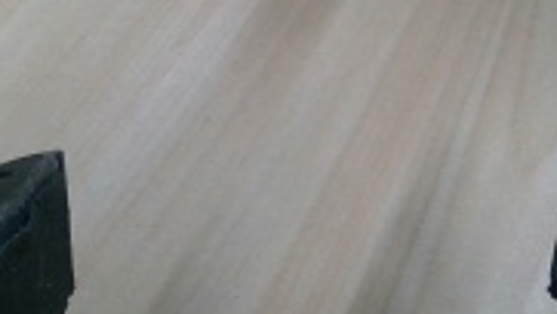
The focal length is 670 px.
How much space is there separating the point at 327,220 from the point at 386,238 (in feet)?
0.041

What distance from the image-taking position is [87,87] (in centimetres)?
14.7

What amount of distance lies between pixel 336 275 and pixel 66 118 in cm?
6.7

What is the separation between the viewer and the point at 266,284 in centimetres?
13.2

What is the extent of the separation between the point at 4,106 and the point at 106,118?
0.073 feet

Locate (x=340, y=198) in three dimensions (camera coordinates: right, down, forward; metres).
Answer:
(0.013, 0.009, 0.141)

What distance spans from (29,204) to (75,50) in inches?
3.10

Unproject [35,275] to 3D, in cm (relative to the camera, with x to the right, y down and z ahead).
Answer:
(-3.0, 1.5, 8.1)

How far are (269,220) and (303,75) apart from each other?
0.119ft

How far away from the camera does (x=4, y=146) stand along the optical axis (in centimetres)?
13.9

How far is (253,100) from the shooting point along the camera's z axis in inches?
5.91

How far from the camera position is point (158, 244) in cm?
13.3

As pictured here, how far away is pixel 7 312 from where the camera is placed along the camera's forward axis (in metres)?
0.074

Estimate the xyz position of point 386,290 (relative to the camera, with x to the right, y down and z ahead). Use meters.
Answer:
(0.021, 0.026, 0.133)

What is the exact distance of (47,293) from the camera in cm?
8.6

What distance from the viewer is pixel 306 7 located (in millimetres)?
163

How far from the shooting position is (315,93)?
0.499ft

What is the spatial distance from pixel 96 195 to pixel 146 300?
0.024 meters
